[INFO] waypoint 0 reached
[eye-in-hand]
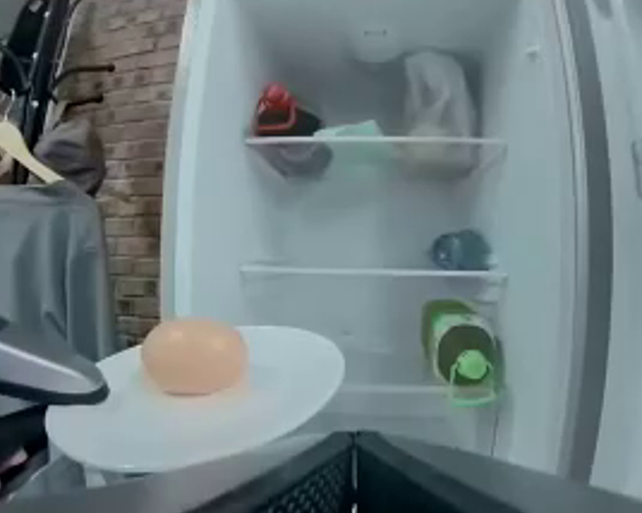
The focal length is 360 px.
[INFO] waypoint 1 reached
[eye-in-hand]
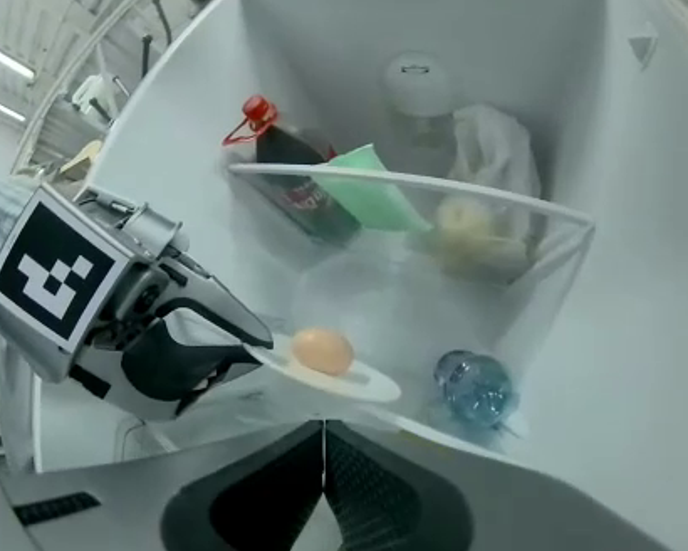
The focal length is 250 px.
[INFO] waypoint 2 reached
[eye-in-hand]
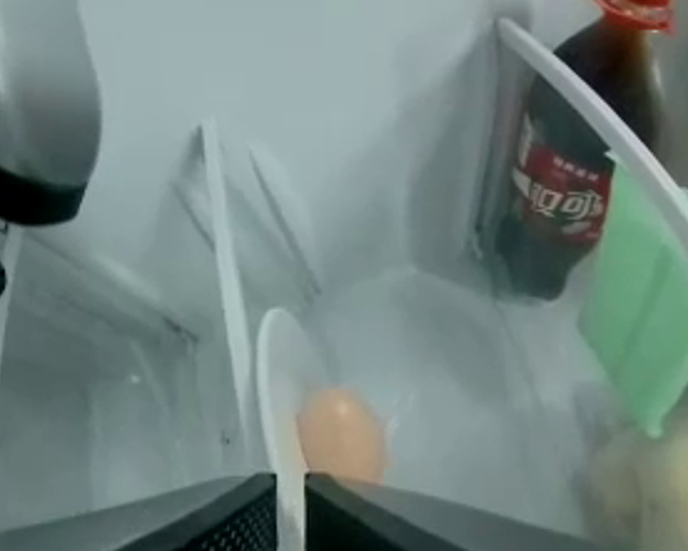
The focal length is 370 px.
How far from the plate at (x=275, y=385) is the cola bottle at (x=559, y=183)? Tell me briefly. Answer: Just about 224 mm.
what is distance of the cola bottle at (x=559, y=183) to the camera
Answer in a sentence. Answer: I'd estimate 240 mm.
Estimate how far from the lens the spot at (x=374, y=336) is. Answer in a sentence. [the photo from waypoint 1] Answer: The spot at (x=374, y=336) sits about 470 mm away.
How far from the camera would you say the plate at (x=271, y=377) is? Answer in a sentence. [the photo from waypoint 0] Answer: It's 190 mm away.
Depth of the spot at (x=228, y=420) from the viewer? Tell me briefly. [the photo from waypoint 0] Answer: About 149 mm.
